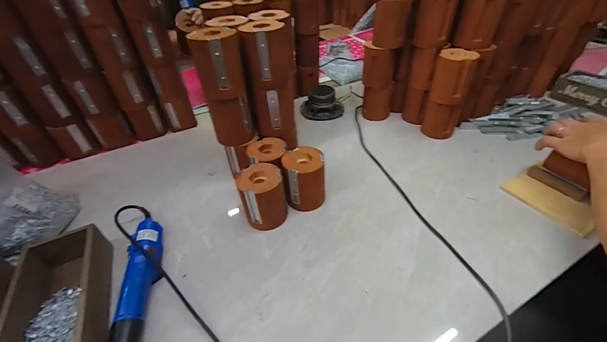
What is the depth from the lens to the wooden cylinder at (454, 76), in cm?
63.4
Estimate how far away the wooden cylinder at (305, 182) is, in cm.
53.8
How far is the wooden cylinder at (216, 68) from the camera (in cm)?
47.9
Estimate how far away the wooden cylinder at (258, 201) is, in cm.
50.2
